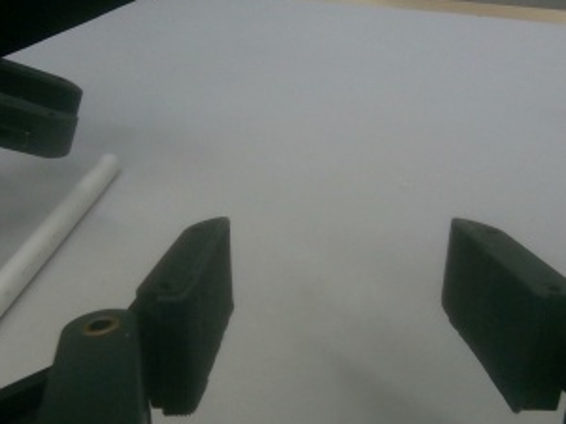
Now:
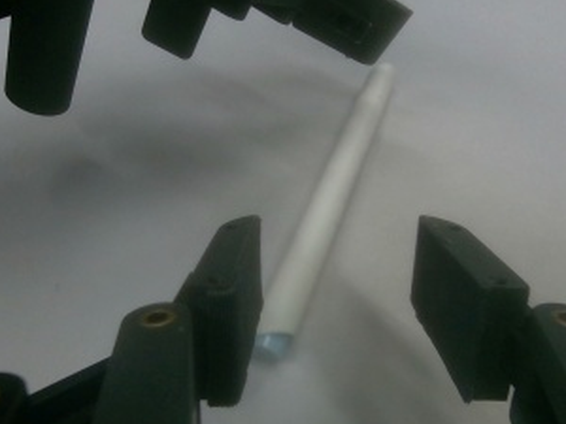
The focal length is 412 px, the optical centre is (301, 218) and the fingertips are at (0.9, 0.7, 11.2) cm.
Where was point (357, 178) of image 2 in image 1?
[52, 252]
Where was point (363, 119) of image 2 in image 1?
[69, 203]
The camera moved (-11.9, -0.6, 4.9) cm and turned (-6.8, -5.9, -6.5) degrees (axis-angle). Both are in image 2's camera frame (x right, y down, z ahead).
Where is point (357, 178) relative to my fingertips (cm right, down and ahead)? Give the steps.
Match in image 1: (52, 252)
Lens distortion: small
Without the rotation = (52, 252) rotated by (6.8, 5.9, 6.5) degrees = (107, 178)
Disparity in x = 107 - 357 = -250 px
Pixels from centre = 107 - 301 = -194 px
Depth = (focal length * move right - pixels from centre * move ahead) / disparity = (412 * (-11.9) - (-194) * 4.9) / (-250) = (-4902.8 - (-950.6)) / (-250) = -3952.2 / (-250) = 15.8 cm
Right of the camera = (x - centre x) * depth / focal length = (357 - 301) * 15.8 / 412 = 2.1 cm
Down from the camera = (y - centre y) * depth / focal length = (178 - 218) * 15.8 / 412 = -1.5 cm
From the fingertips = (right, down, depth) - fingertips = (2.1, -1.5, 15.8) - (0.9, 0.7, 11.2) = (1.2, -2.2, 4.6) cm
Between the fingers? no
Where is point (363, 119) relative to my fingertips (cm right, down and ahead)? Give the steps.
Match in image 1: (69, 203)
Lens distortion: small
Without the rotation = (69, 203) rotated by (6.8, 5.9, 6.5) degrees = (125, 133)
Disparity in x = 125 - 363 = -238 px
Pixels from centre = 125 - 301 = -176 px
Depth = (focal length * move right - pixels from centre * move ahead) / disparity = (412 * (-11.9) - (-176) * 4.9) / (-238) = (-4902.8 - (-862.4)) / (-238) = -4040.4 / (-238) = 17.0 cm
Right of the camera = (x - centre x) * depth / focal length = (363 - 301) * 17.0 / 412 = 2.6 cm
Down from the camera = (y - centre y) * depth / focal length = (119 - 218) * 17.0 / 412 = -4.1 cm
From the fingertips = (right, down, depth) - fingertips = (2.6, -4.1, 17.0) - (0.9, 0.7, 11.2) = (1.7, -4.8, 5.8) cm
Between the fingers? no
